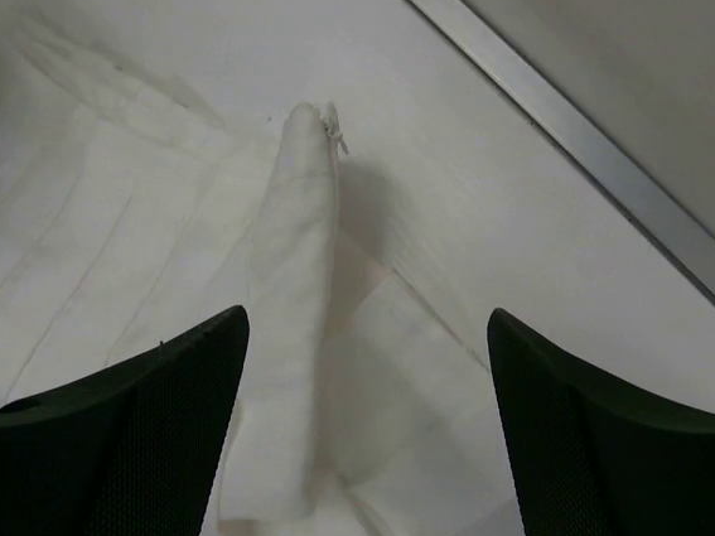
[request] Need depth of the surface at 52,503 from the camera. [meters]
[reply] roughly 0.067 meters
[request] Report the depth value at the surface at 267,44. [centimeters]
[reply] roughly 28.2 centimeters
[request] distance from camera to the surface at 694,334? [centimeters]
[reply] roughly 23.0 centimeters
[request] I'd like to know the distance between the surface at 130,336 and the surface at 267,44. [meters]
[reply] roughly 0.179 meters
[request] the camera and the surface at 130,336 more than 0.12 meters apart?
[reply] yes
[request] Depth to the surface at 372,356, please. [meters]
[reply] roughly 0.253 meters
